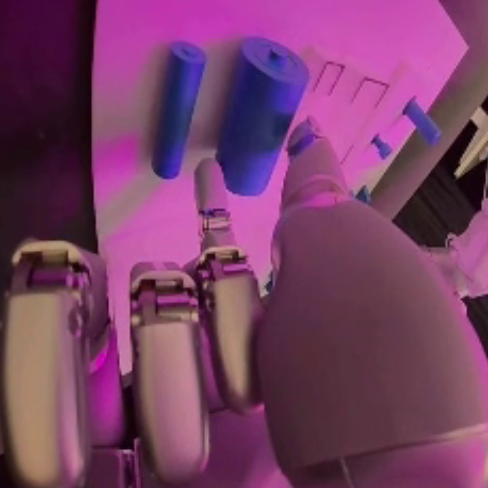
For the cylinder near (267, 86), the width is 3cm.
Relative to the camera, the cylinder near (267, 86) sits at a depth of 11cm.
